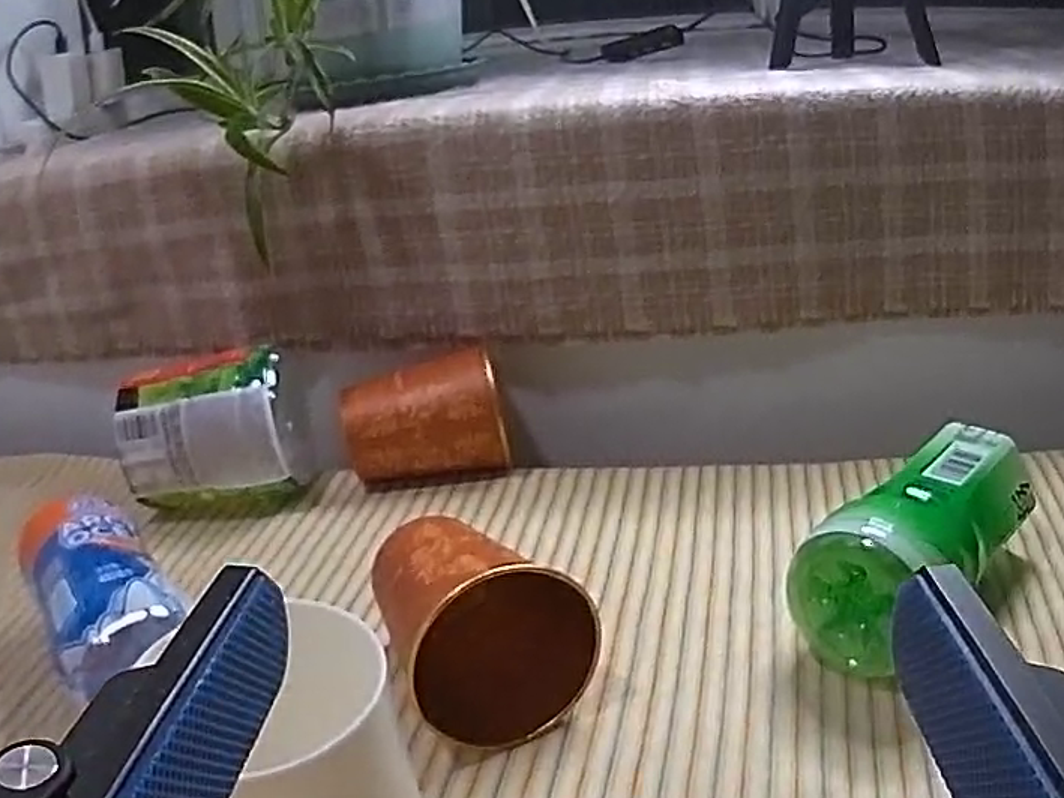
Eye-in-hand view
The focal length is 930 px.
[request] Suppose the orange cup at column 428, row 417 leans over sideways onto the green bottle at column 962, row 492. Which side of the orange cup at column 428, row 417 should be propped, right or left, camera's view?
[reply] right
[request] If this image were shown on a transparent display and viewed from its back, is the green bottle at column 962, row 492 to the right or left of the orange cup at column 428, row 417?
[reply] left
